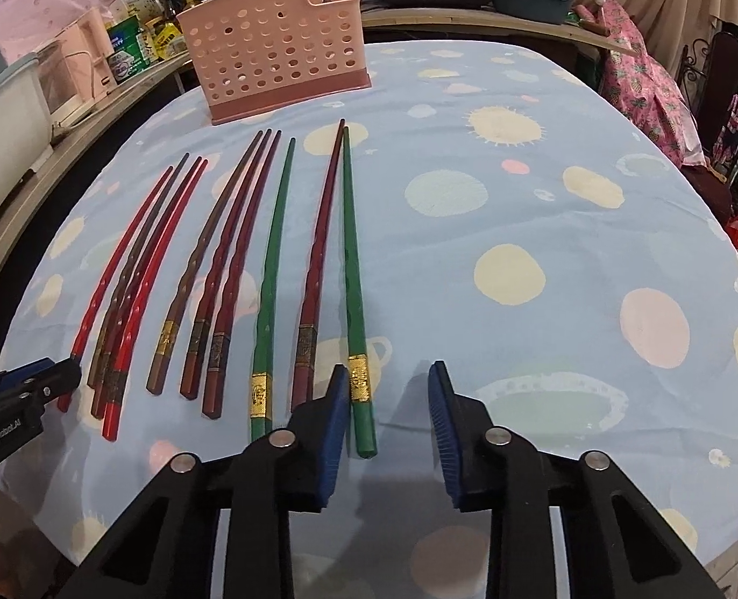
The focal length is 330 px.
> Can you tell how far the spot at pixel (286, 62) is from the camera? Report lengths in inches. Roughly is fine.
10
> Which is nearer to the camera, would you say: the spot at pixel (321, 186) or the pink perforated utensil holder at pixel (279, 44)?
spot at pixel (321, 186)
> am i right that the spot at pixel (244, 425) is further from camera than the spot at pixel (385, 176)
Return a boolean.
false
